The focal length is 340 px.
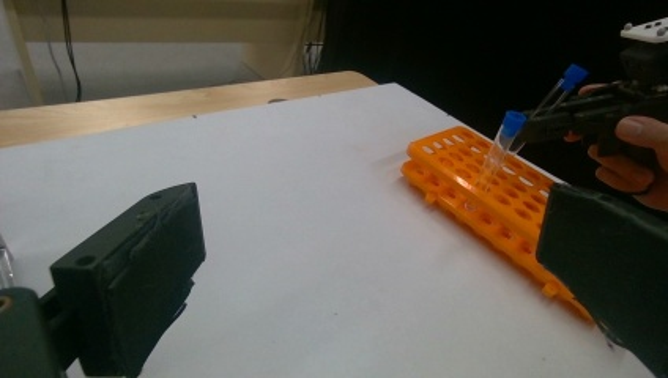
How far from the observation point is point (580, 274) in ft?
0.260

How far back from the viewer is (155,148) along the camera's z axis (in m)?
0.341

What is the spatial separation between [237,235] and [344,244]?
9.2 centimetres

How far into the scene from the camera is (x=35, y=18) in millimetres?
1129

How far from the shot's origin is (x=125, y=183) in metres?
0.296

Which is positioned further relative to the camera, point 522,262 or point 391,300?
point 522,262

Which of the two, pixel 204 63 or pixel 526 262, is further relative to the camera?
pixel 204 63

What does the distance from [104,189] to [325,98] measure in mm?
330

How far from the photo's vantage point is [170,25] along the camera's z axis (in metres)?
1.405

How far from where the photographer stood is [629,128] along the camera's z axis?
28.7cm

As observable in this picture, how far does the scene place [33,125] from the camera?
0.353 metres

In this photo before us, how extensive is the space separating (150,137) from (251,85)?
0.233m

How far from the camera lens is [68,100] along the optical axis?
4.428ft

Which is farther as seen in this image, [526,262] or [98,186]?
[526,262]

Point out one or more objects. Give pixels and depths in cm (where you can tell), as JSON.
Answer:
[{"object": "orange rack", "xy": [489, 196], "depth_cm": 33.2}, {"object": "standing tube", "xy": [503, 145], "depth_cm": 30.5}, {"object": "held tube", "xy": [563, 85]}]

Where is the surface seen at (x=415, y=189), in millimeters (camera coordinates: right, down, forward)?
(94, 1, 394)

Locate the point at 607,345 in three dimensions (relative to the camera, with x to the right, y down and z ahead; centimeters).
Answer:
(23.1, 13.2, 28.6)

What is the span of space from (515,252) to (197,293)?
0.278 meters
